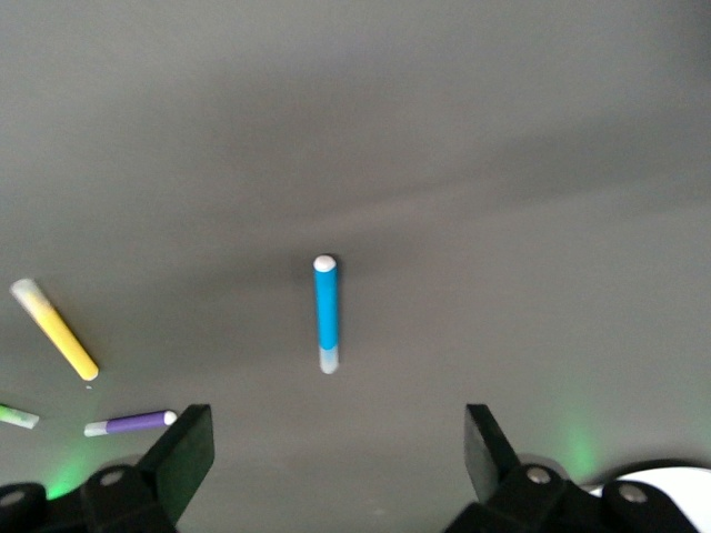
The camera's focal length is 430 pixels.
[request] Tell me: the surface at x=374, y=278 or the surface at x=422, y=46, which is nearer the camera?
[reply] the surface at x=422, y=46
[request] Can you tell me whether the surface at x=652, y=21 or the surface at x=261, y=486 is closer to the camera?
[reply] the surface at x=652, y=21
[request] Give me the depth of the surface at x=406, y=18. Measure in centimeters.
[reply] approx. 21.3 centimeters
[request] How far from the camera would you say the surface at x=98, y=202 is in centimeters?
[reply] approx. 29.9 centimeters
[request] From this vantage point, how far off is the surface at x=580, y=242 in centimeters?
[reply] approx. 29.1 centimeters
[request] For the log: distance between the surface at x=652, y=21 and the surface at x=422, y=46 in centimeters?
[reply] approx. 11.0 centimeters
[request] I'm wondering how far the surface at x=406, y=18 is from the surface at x=98, y=202. Measure in centimeters.
[reply] approx. 23.7 centimeters
